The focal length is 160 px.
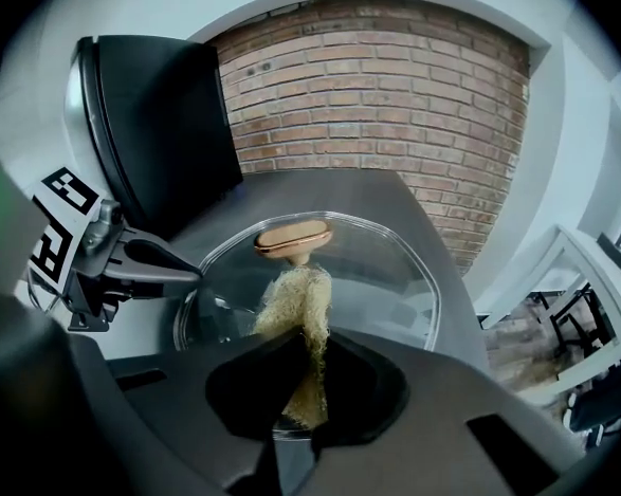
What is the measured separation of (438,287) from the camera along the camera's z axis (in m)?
0.157

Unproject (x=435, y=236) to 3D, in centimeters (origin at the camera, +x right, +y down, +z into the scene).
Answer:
(21.1, -1.9, 22.9)

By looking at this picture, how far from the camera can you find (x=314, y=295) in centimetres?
10.8

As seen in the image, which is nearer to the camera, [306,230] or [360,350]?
[360,350]

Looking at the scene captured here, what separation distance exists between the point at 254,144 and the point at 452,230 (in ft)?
3.346

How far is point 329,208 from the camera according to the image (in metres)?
0.335

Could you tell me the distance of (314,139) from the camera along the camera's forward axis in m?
0.560

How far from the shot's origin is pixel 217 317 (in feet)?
0.522

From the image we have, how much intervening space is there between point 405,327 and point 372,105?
0.665 metres

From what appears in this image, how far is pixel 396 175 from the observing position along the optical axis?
508mm

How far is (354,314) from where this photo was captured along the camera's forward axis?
0.494ft

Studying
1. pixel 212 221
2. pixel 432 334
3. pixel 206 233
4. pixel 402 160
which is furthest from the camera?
pixel 402 160

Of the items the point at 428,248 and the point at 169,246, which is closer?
the point at 169,246

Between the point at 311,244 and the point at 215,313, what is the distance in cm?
13.8

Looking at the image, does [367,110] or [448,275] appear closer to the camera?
[448,275]

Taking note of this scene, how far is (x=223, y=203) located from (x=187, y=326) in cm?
38.4

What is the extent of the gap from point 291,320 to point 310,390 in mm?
56

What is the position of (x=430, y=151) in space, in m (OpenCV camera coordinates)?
(0.454, -0.366, 0.466)

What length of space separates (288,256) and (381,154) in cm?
61.2

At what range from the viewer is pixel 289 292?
0.120 m

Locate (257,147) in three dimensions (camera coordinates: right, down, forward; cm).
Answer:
(-23.9, -45.1, 63.1)

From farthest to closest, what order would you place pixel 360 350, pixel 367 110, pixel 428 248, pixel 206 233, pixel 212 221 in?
1. pixel 367 110
2. pixel 212 221
3. pixel 206 233
4. pixel 428 248
5. pixel 360 350

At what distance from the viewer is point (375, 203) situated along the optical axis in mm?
338
